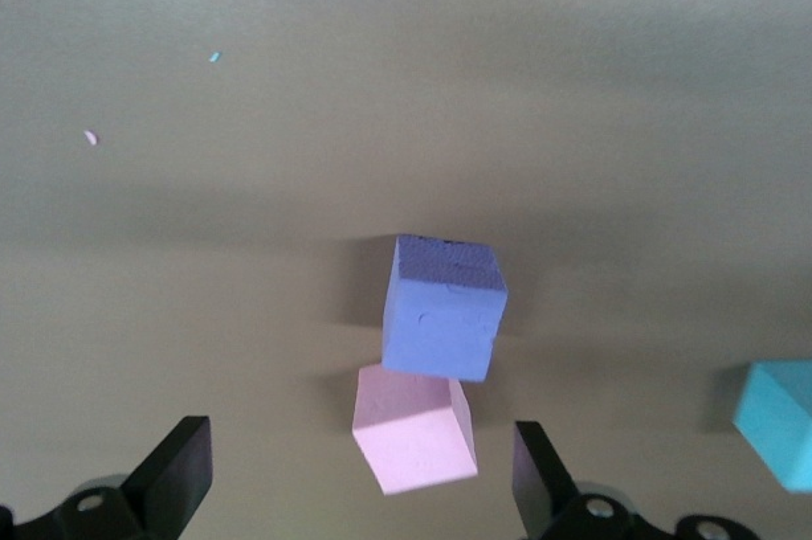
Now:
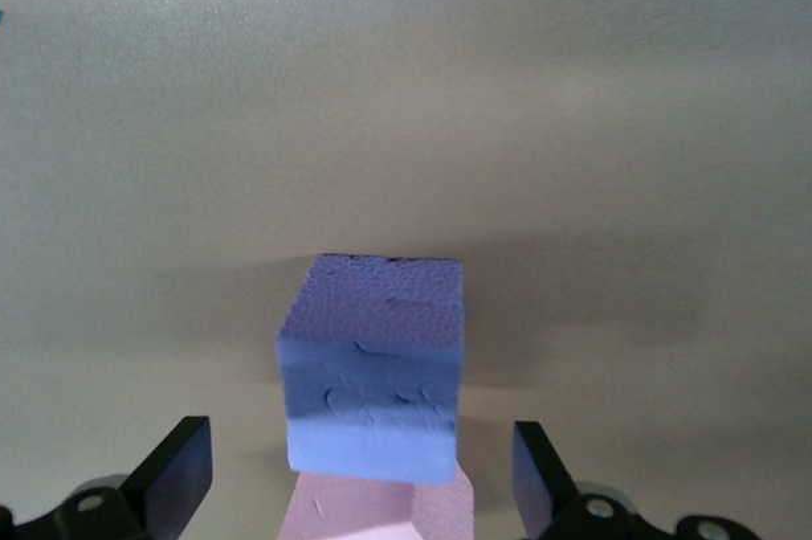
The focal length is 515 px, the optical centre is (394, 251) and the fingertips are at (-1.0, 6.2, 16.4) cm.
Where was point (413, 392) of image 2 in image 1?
[474, 318]
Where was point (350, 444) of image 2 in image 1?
[426, 350]
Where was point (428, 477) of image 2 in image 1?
[470, 374]
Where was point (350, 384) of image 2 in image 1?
[436, 311]
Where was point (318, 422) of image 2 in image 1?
[410, 335]
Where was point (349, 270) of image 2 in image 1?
[423, 245]
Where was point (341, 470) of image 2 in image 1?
[415, 368]
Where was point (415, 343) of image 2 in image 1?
[481, 287]
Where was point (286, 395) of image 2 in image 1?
[395, 316]
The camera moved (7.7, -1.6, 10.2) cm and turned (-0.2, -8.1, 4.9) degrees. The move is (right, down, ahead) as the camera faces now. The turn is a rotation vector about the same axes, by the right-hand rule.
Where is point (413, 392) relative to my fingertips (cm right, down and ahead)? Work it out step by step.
Same point in image 1: (474, 318)
Lens distortion: small
Corrected for the turn = (474, 318) rotated by (0.2, 8.1, -4.9) degrees = (556, 308)
Parallax in x = 556 − 413 = 143 px
Pixels from centre = 556 − 394 = 162 px
Depth = (focal length × move right − pixels from centre × move ahead) / parallax = (515 × 7.7 − 162 × 10.2) / 143 = (3965.5 − 1652.4) / 143 = 2313.1 / 143 = 16.2 cm
Right of the camera = (x − centre x) × depth / focal length = (413 − 394) × 16.2 / 515 = 0.6 cm
Down from the camera = (y − centre y) × depth / focal length = (392 − 251) × 16.2 / 515 = 4.4 cm
From the fingertips = (right, down, depth) − fingertips = (0.6, 4.4, 16.2) − (-1.0, 6.2, 16.4) = (1.6, -1.8, -0.2) cm
Would the fingertips close on that exact spot? maybe
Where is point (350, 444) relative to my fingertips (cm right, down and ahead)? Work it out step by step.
Same point in image 1: (426, 350)
Lens distortion: small
Corrected for the turn = (426, 350) rotated by (0.2, 8.1, -4.9) degrees = (509, 344)
Parallax in x = 509 − 350 = 159 px
Pixels from centre = 509 − 394 = 115 px
Depth = (focal length × move right − pixels from centre × move ahead) / parallax = (515 × 7.7 − 115 × 10.2) / 159 = (3965.5 − 1173) / 159 = 2792.5 / 159 = 17.6 cm
Right of the camera = (x − centre x) × depth / focal length = (350 − 394) × 17.6 / 515 = -1.5 cm
Down from the camera = (y − centre y) × depth / focal length = (444 − 251) × 17.6 / 515 = 6.6 cm
From the fingertips = (right, down, depth) − fingertips = (-1.5, 6.6, 17.6) − (-1.0, 6.2, 16.4) = (-0.5, 0.4, 1.2) cm
Would the fingertips close on that exact spot? maybe
